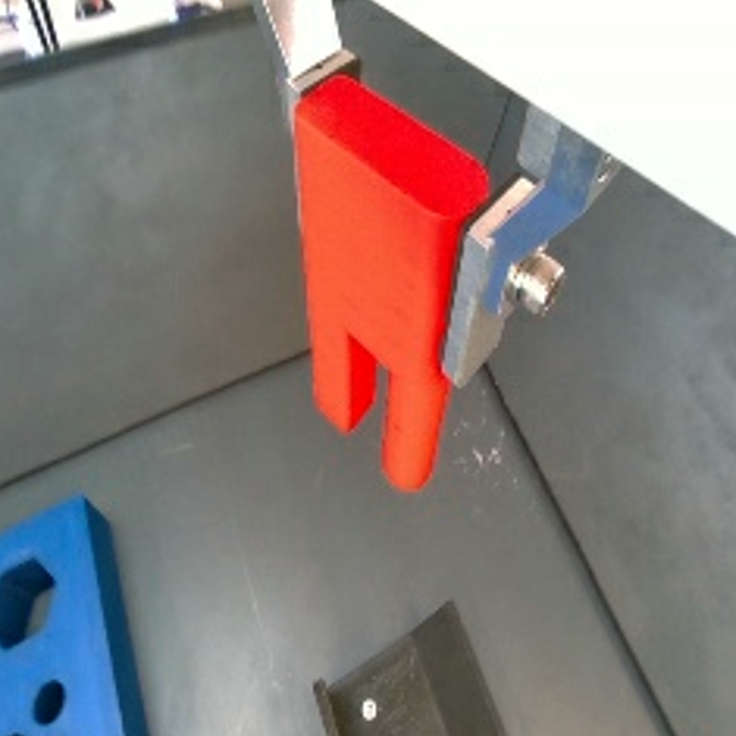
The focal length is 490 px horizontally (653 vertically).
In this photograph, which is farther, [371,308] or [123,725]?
[123,725]

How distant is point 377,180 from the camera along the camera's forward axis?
118 mm

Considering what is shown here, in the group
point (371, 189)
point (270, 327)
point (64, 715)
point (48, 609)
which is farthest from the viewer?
point (270, 327)

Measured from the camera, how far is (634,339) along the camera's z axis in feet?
1.261

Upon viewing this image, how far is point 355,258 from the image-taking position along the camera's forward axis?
0.454 feet

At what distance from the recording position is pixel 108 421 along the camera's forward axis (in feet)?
1.332

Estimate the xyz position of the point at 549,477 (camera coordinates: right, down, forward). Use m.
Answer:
(0.154, 0.070, 0.415)

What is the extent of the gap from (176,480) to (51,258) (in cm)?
16.0

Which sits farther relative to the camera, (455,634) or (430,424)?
(455,634)

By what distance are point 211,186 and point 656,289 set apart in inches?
13.95

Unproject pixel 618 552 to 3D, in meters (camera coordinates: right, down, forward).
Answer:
(0.194, 0.107, 0.378)

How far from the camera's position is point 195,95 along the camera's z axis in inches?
14.97

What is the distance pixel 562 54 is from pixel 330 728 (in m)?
0.293

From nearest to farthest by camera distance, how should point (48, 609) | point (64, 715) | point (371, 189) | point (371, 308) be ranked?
point (371, 189) → point (371, 308) → point (64, 715) → point (48, 609)

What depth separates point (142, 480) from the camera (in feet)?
1.319

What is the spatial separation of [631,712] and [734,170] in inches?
15.39

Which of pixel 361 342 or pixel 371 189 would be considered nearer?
pixel 371 189

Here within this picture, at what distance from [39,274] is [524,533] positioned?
413mm

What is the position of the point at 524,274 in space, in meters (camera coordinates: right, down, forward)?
(0.035, -0.016, 0.109)

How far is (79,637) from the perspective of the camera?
0.308 metres

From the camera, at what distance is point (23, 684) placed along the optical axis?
29.5 cm

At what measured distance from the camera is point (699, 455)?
0.352 metres

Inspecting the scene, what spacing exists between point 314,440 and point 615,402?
0.810 feet
